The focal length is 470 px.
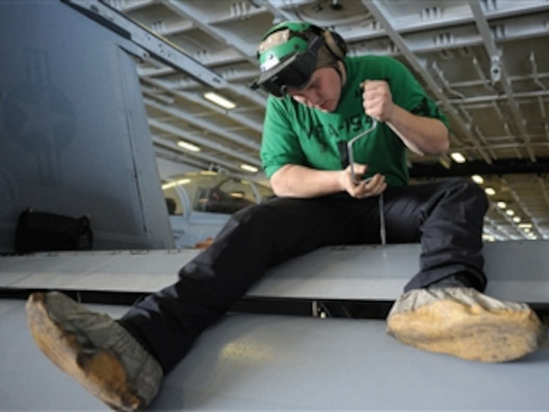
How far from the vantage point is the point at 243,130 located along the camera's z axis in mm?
10094

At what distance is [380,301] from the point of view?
1.24 m

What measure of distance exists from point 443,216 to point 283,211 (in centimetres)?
48

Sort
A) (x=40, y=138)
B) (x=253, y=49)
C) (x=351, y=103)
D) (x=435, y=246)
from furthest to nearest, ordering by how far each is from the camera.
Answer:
(x=253, y=49) > (x=40, y=138) > (x=351, y=103) > (x=435, y=246)

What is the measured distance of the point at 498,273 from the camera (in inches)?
47.4

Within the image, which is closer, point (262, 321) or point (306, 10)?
point (262, 321)

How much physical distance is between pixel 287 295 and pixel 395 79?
33.5 inches

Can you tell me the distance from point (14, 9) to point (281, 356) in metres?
2.40

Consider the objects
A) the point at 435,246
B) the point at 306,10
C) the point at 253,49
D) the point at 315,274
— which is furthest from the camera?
the point at 253,49

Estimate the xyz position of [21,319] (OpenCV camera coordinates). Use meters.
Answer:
(-0.83, 0.37, 1.55)

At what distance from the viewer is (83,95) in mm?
2816

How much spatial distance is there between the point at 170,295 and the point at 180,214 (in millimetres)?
4559

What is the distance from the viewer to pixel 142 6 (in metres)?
5.26

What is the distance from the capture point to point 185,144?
36.3 ft

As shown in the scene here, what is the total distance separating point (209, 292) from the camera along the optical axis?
127 cm

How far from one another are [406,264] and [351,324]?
0.26 meters

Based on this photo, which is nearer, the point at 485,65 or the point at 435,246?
the point at 435,246

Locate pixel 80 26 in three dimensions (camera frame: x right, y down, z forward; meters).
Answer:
(-1.18, -1.09, 2.88)

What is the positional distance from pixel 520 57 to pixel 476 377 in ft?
20.4

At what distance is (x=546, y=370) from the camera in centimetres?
91

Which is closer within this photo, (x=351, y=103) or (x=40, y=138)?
(x=351, y=103)

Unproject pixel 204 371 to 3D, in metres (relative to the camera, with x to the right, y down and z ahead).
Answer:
(-0.16, 0.39, 1.11)

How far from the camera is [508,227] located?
1972cm
